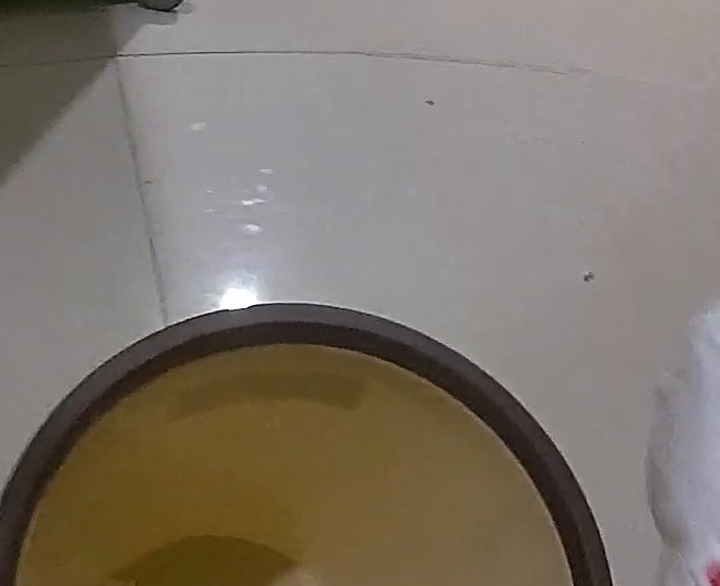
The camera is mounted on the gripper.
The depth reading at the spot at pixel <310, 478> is 43 cm.
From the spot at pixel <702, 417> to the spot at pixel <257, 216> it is 51 cm.
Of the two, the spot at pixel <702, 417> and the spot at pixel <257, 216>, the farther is the spot at pixel <257, 216>.
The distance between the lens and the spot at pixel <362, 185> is 74 cm.
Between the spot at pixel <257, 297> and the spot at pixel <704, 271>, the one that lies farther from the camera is the spot at pixel <704, 271>.
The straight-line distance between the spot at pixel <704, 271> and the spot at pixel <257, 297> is 50 cm.
